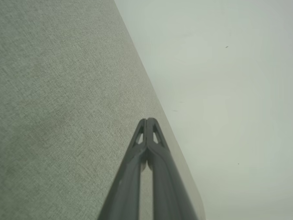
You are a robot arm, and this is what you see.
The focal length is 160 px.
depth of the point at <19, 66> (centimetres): 14.0
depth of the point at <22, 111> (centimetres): 13.2
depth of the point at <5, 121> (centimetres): 11.9
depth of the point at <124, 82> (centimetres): 32.7
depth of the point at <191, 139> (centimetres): 67.9
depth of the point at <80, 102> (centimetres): 19.2
